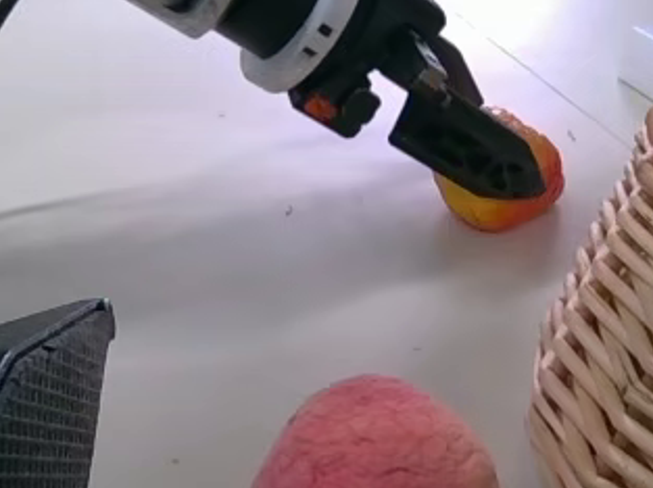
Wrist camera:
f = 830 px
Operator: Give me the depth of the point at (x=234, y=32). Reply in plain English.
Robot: Maybe 27.8 cm.
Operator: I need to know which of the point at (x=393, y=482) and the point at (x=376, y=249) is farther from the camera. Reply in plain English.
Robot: The point at (x=376, y=249) is more distant.
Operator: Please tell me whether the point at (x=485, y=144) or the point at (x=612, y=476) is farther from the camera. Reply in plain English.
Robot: I'd go with the point at (x=485, y=144).
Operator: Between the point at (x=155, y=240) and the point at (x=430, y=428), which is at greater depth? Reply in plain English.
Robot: It would be the point at (x=155, y=240).
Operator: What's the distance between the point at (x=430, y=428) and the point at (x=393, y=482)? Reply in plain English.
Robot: Roughly 1.6 cm in a straight line.
